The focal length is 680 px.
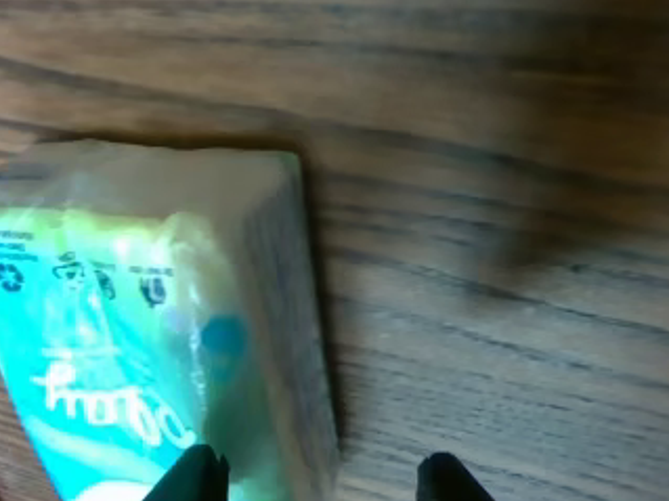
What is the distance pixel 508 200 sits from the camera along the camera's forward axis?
3.86 inches

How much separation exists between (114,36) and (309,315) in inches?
2.13

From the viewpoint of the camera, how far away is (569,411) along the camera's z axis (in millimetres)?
114

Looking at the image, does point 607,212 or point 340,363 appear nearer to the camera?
point 607,212

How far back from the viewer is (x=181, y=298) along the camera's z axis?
0.295ft

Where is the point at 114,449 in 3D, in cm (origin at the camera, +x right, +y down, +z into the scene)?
(-3.5, 3.2, 11.0)

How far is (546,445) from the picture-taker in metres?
0.120

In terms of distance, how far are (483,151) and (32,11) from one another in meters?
0.073

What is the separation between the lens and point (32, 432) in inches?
4.61

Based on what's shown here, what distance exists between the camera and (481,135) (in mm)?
94

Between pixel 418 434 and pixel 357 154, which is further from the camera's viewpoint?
pixel 418 434

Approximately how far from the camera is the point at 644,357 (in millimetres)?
104

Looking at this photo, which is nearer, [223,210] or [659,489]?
[223,210]

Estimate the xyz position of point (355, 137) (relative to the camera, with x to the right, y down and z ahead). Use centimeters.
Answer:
(0.3, -1.7, 10.0)

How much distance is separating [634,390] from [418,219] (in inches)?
1.75

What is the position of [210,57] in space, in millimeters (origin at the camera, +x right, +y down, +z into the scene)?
(-18, -29, 101)

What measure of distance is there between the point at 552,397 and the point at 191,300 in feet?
0.206

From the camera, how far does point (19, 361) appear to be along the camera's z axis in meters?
0.108

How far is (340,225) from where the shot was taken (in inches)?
4.28

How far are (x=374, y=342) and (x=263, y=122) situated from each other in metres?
0.043

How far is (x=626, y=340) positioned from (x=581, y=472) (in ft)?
0.099
